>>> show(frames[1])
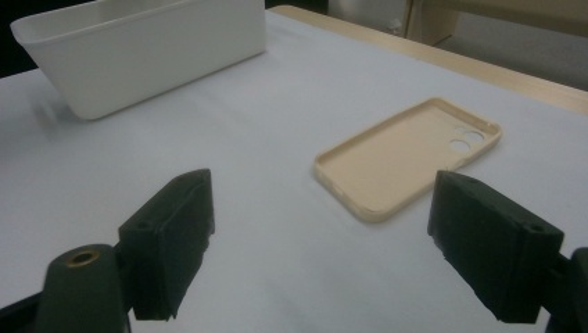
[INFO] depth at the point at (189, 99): 36.3cm.
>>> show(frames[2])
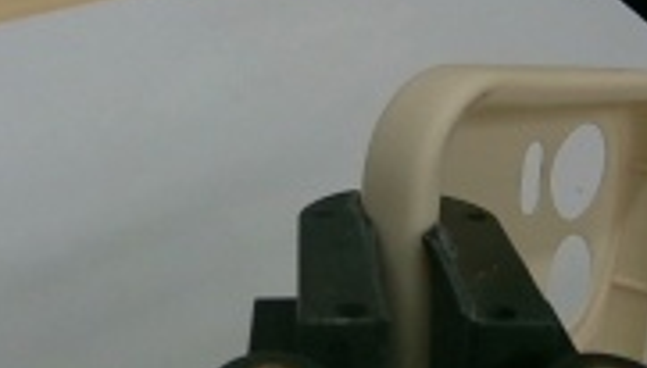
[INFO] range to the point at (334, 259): 9.1cm.
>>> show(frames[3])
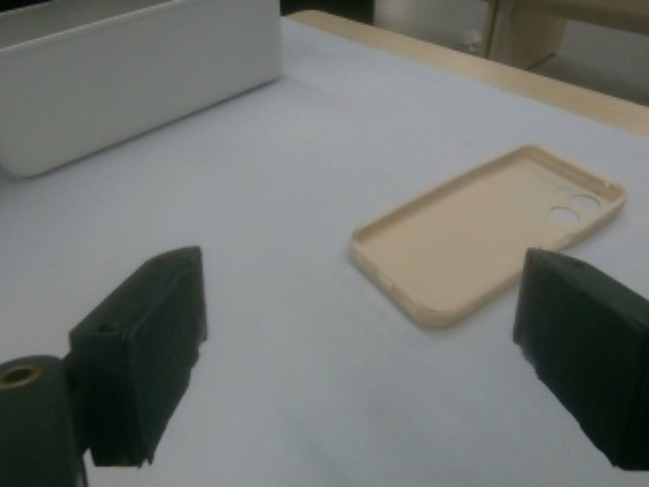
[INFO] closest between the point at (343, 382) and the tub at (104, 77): The point at (343, 382).
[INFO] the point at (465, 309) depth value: 22.5cm.
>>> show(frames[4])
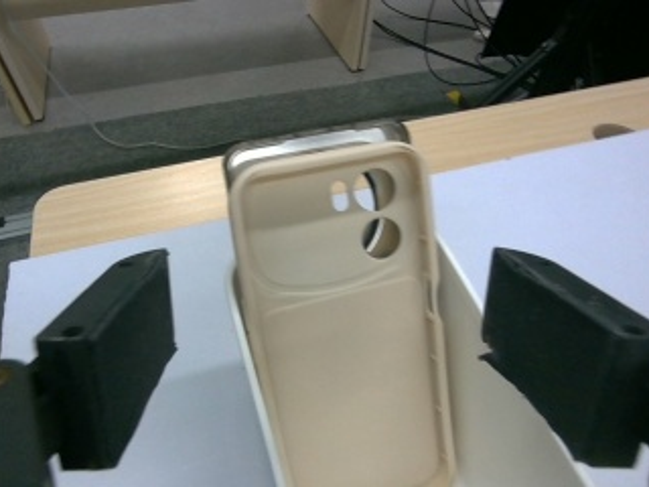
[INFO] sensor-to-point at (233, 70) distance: 174.9cm.
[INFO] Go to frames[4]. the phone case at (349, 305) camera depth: 19.1cm.
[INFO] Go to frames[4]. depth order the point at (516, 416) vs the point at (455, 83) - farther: The point at (455, 83).
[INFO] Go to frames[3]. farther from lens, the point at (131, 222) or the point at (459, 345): The point at (131, 222).
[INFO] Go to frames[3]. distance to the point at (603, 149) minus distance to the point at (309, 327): 10.0cm.
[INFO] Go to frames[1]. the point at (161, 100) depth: 36.5cm.
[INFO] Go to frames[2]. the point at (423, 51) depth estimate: 40.8cm.
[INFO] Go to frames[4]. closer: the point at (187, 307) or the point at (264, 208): The point at (264, 208).
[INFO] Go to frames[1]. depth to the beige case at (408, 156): 27.0cm.
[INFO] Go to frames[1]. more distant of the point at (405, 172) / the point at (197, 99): The point at (197, 99).
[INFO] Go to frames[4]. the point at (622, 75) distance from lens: 129.5cm.
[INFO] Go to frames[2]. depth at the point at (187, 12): 38.2cm.
